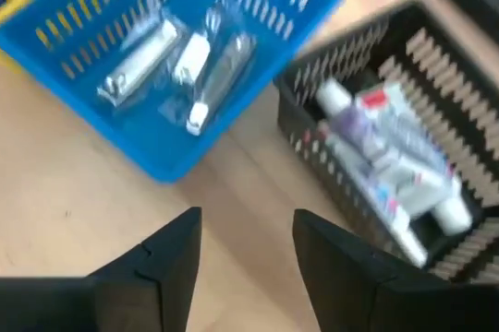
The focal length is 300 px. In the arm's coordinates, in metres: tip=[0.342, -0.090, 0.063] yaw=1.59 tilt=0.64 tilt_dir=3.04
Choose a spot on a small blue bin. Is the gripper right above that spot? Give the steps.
Small blue bin: at (63, 35)
Spot straight below the gripper: (231, 232)
Offset right in the picture ≈ -0.098 m
Offset up in the picture ≈ 0.103 m
Picture right, in the arm's axes = (cos(yaw), sin(yaw)) = (cos(1.59), sin(1.59)) = (-0.019, 1.000)
Picture up, in the arm's axes = (-sin(yaw), cos(yaw)) = (-1.000, -0.019)
Move = offset right × picture right + offset up × picture up = -0.098 × (-0.019, 1.000) + 0.103 × (-1.000, -0.019) = (-0.101, -0.100) m
Target = tip + move = (0.342, -0.090) + (-0.101, -0.100) = (0.241, -0.190) m
Distance to move = √((-0.101)² + (-0.100)²) = 0.142 m
Lined up (within 0.02 m)? 0.142 ≥ 0.02, so no
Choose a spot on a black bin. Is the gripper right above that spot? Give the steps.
Black bin: at (399, 49)
Spot straight below the gripper: (231, 232)
Offset right in the picture ≈ 0.105 m
Offset up in the picture ≈ 0.115 m
Picture right, in the arm's axes = (cos(yaw), sin(yaw)) = (cos(1.59), sin(1.59)) = (-0.019, 1.000)
Picture up, in the arm's axes = (-sin(yaw), cos(yaw)) = (-1.000, -0.019)
Move = offset right × picture right + offset up × picture up = 0.105 × (-0.019, 1.000) + 0.115 × (-1.000, -0.019) = (-0.117, 0.103) m
Target = tip + move = (0.342, -0.090) + (-0.117, 0.103) = (0.225, 0.013) m
Distance to move = √((-0.117)² + 0.103²) = 0.156 m
Lined up (within 0.02 m)? 0.156 ≥ 0.02, so no
